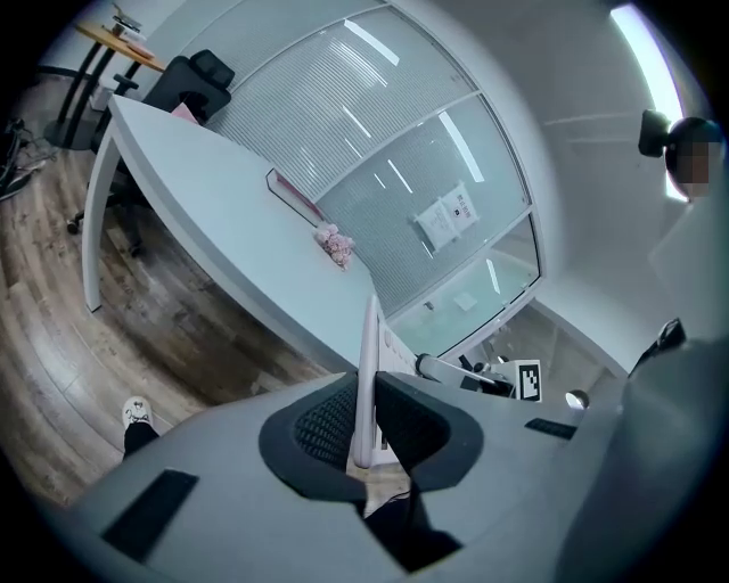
Depth estimate for the spot at <440, 183>, please. 1105 mm
Which is closer: the spot at <324, 248>, the spot at <354, 254>? the spot at <324, 248>
What is the distance between the camera and the spot at <485, 236>? 1311 mm
The spot at <224, 285> is how far from the camera? 231 mm
I'm wondering how far the spot at <354, 254> is from the spot at <224, 285>. 1040 mm
please estimate depth for the spot at <444, 230> 1258 mm
I want to know how far the spot at <300, 145> is from the camera. 902 mm
